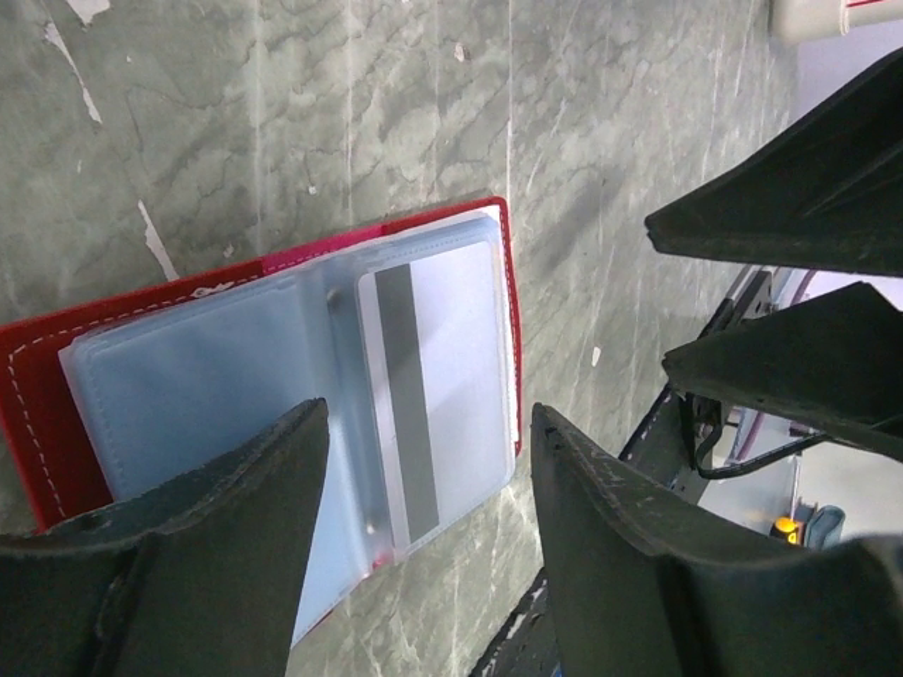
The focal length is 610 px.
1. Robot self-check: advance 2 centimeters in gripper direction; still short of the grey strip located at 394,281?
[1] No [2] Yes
[2] Yes
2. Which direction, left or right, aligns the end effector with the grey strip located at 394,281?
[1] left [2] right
[1] left
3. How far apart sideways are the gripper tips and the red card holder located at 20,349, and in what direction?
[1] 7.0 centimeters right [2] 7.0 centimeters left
[2] 7.0 centimeters left
